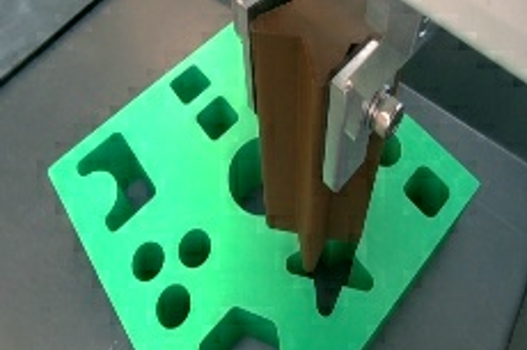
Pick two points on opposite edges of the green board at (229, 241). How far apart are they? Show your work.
Real size ≈ 23.6 cm
Edge pixels: (92, 134), (363, 345)
Size in pixels = sqrt((363 - 92)^2 + (345 - 134)^2) = 343 px
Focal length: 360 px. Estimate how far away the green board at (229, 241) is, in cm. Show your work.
Distance = focal length * real size / size in pixels = 360 * 23.6 / 343 = 24.8 cm
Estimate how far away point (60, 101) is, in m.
0.367
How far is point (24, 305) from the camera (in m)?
0.282
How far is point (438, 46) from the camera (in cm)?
31.8
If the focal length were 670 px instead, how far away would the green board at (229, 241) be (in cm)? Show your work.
Distance = focal length * real size / size in pixels = 670 * 23.6 / 343 = 46.1 cm
